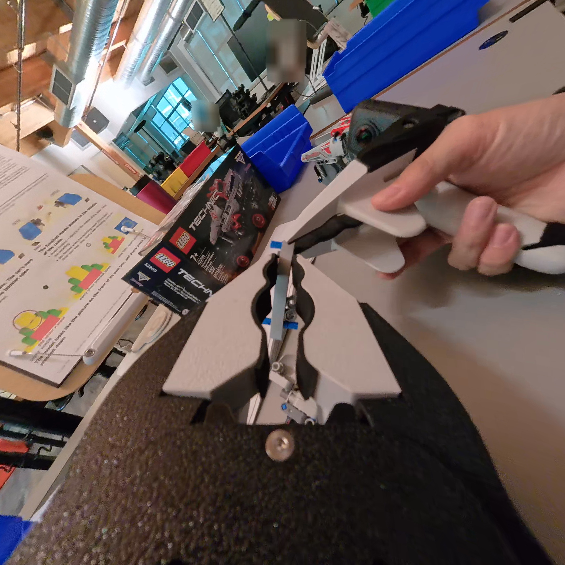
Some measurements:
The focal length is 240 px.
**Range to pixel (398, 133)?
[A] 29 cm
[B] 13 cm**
[B] 13 cm

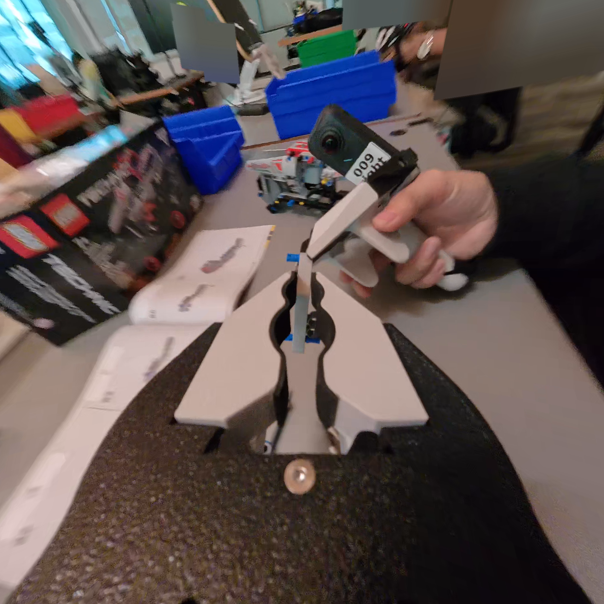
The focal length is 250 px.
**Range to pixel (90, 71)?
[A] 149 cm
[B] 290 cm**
[B] 290 cm

